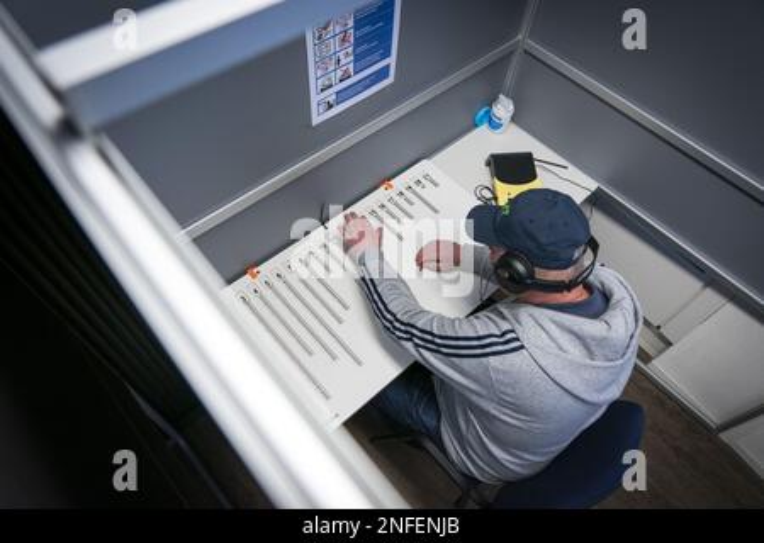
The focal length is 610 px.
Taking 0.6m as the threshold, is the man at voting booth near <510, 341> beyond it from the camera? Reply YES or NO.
YES
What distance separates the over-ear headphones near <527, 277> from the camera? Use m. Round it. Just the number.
1.3
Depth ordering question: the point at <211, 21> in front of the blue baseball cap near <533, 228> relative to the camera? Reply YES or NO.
YES
